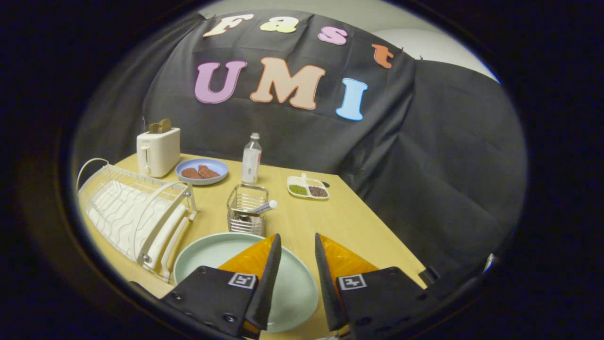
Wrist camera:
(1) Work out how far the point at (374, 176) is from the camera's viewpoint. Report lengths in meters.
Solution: approx. 1.014 meters
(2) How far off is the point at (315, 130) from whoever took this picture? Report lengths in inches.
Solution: approx. 31.8 inches
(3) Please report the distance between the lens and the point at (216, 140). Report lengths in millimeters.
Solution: approx. 725 millimeters
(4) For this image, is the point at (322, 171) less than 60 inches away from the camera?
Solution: yes
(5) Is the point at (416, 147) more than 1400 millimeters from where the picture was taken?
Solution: no
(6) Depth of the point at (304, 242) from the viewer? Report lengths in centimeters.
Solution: approx. 33.5 centimeters
